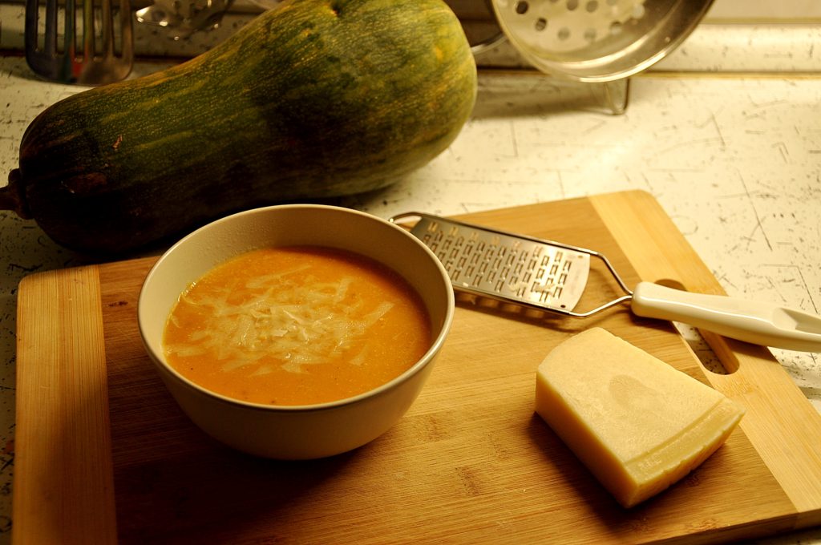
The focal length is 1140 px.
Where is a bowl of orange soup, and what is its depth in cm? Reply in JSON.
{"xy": [295, 328], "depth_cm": 51.8}
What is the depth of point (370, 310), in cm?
53.8
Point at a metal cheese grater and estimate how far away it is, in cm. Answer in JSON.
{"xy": [510, 264], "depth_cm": 61.1}
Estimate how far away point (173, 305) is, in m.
0.531
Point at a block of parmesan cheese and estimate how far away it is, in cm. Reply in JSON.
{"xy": [629, 413], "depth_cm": 50.6}
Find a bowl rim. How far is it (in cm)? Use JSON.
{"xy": [312, 405], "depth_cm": 45.5}
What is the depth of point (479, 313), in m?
0.593
